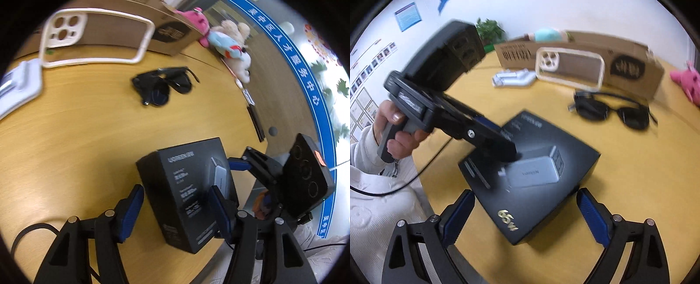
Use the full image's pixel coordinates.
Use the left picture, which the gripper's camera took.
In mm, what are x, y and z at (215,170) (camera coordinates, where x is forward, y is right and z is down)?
(139, 42, 21)

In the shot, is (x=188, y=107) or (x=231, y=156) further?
(x=231, y=156)

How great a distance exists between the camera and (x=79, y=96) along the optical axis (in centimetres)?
10.6

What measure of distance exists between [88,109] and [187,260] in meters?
0.218

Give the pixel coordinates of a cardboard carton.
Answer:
(168, 32)

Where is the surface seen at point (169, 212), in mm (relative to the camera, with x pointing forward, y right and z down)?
(109, -5, 54)

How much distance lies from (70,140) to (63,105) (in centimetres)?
4.0

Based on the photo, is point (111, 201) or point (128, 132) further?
point (128, 132)

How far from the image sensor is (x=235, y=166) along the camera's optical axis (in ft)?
0.679

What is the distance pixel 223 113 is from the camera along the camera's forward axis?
0.310m

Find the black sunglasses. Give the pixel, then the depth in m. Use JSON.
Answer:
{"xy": [164, 85], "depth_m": 0.185}

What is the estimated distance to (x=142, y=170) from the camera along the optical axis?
0.128 metres

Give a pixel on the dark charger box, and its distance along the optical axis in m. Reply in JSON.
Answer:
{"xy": [188, 192], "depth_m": 0.111}

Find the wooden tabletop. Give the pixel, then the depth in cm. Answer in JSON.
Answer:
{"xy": [65, 135], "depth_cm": 9.2}

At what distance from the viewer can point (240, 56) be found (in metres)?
0.435

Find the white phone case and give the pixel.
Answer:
(92,37)

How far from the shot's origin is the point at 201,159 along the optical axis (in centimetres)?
13.0

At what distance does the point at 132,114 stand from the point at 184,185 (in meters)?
0.097

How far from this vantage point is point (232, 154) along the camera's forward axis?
278mm

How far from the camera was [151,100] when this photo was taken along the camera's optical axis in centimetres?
16.5

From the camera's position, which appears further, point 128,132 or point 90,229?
point 128,132

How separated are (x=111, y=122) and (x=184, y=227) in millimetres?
122
